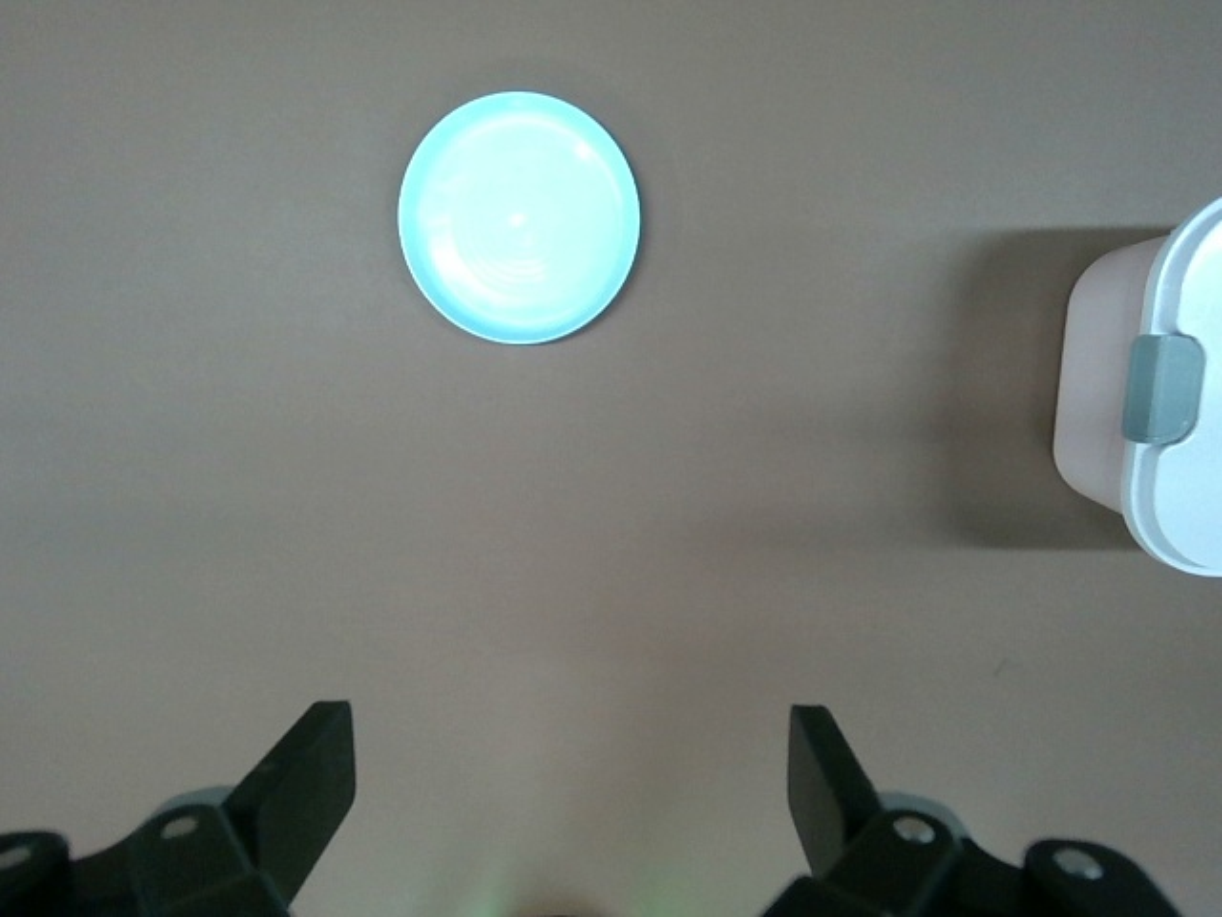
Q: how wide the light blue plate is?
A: 18.3 cm
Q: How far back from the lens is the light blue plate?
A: 57.1 cm
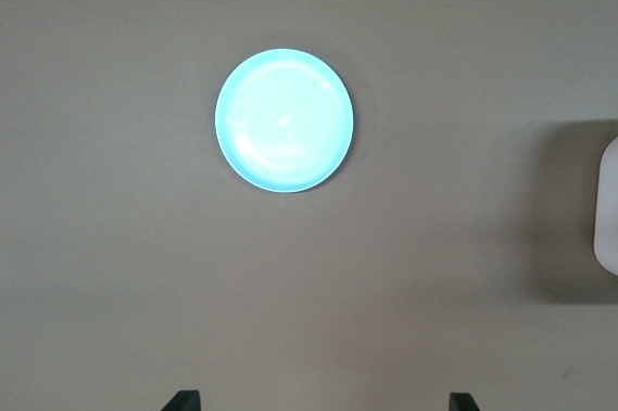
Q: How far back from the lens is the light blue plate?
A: 56.8 cm
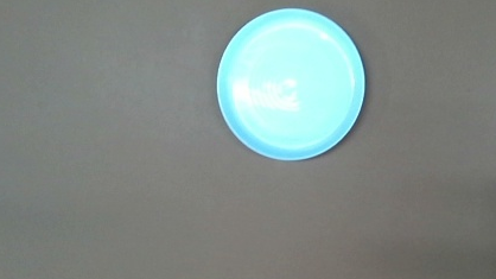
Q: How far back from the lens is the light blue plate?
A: 58.1 cm
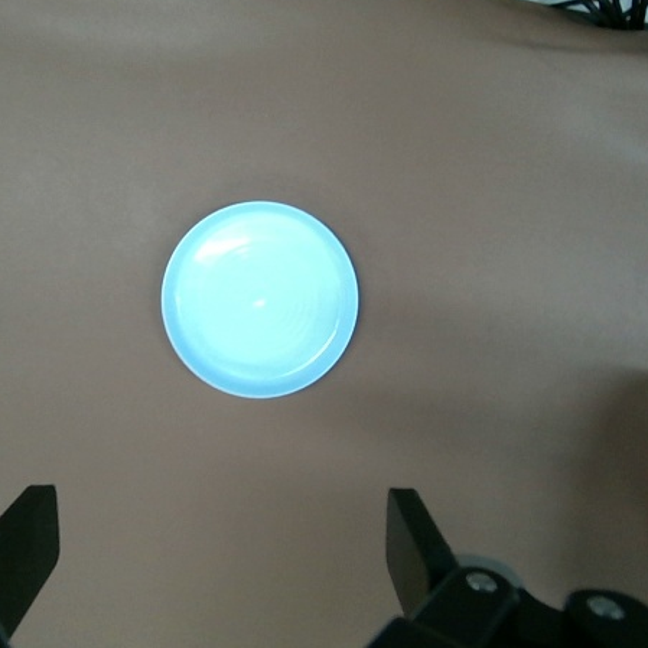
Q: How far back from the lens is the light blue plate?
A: 53.9 cm
